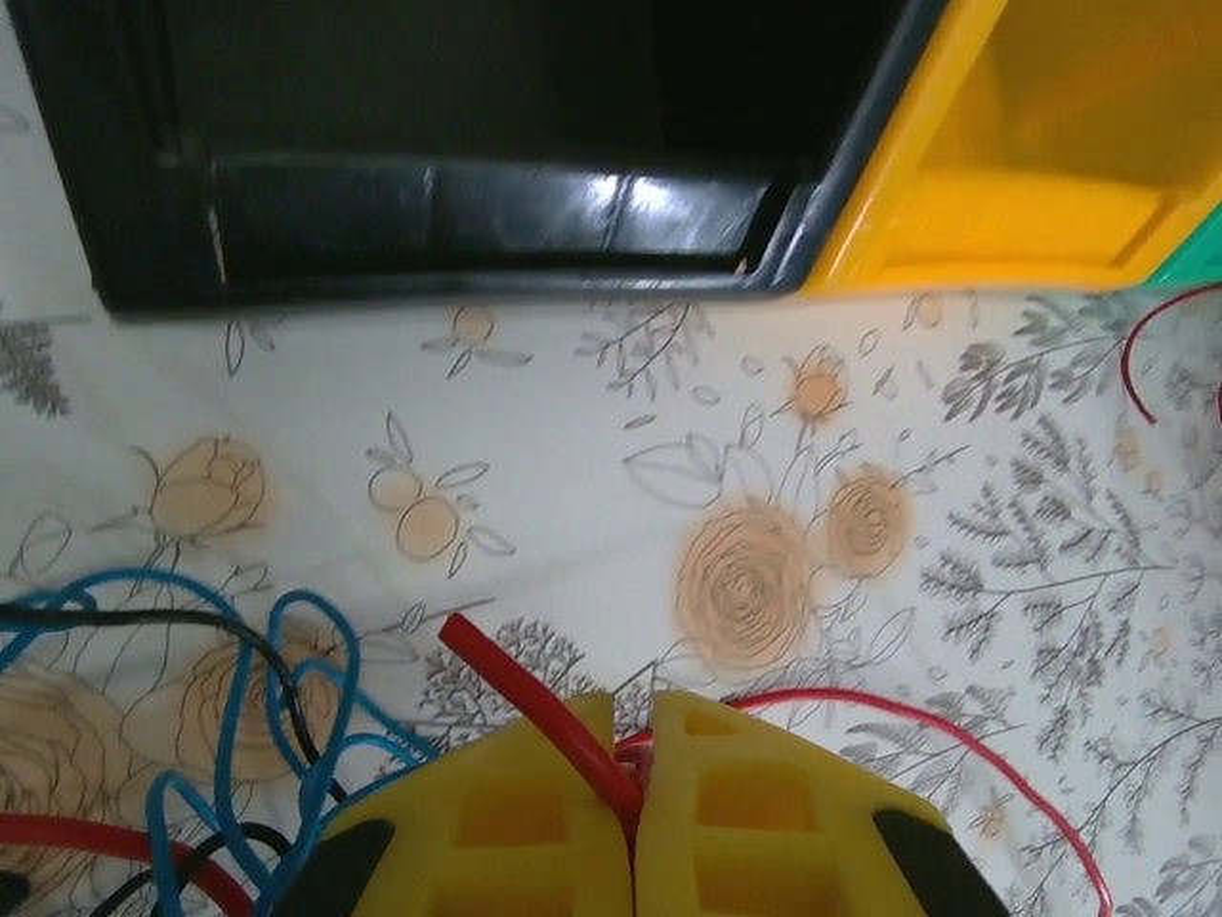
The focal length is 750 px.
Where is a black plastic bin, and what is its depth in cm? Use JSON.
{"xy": [260, 151], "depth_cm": 9.4}
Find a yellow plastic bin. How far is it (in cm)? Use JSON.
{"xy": [1051, 151], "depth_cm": 21.2}
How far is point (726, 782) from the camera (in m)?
0.07
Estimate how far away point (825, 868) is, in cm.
5.9
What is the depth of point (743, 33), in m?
0.14
